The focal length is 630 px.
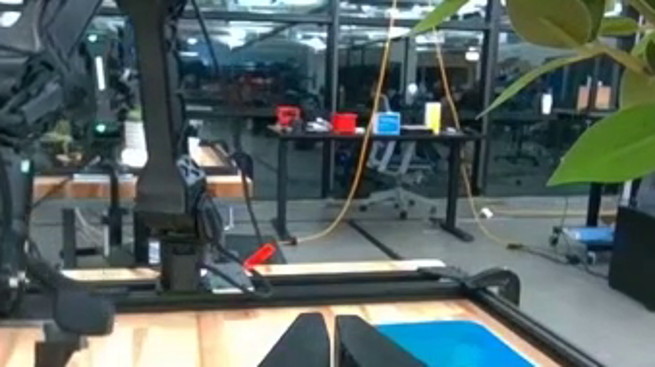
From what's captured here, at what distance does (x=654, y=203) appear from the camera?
3.703 m

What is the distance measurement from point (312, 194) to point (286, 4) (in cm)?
146.3

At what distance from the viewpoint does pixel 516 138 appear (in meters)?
5.508

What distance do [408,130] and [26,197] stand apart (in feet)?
14.597

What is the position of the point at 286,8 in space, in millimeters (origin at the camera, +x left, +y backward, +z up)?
(314, -4834, 1305)

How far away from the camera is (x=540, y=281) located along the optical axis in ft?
12.490

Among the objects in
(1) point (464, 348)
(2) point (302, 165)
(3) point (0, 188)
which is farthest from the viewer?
(2) point (302, 165)

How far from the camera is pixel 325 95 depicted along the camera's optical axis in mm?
4968

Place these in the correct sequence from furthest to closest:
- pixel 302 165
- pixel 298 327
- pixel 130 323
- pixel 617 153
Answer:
pixel 302 165 > pixel 130 323 > pixel 617 153 > pixel 298 327

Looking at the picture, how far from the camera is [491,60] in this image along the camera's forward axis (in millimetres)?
5044

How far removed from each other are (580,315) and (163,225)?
298.6 cm

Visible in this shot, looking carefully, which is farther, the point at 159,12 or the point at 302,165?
the point at 302,165

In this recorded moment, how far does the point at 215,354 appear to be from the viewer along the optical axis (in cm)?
60.9

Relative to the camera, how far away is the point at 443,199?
5420mm

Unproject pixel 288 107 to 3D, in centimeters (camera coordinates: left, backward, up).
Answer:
(30.5, -488.2, 57.7)

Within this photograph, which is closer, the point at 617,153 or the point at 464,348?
the point at 617,153

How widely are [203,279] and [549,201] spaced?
534.8 cm

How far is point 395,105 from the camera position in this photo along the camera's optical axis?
5020 millimetres

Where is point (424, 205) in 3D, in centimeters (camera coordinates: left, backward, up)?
(-80.0, -535.6, -19.4)

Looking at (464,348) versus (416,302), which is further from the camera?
(416,302)

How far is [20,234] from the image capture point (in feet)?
1.364

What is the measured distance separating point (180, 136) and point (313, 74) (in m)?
4.312

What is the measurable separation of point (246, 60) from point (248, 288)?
164.91 inches
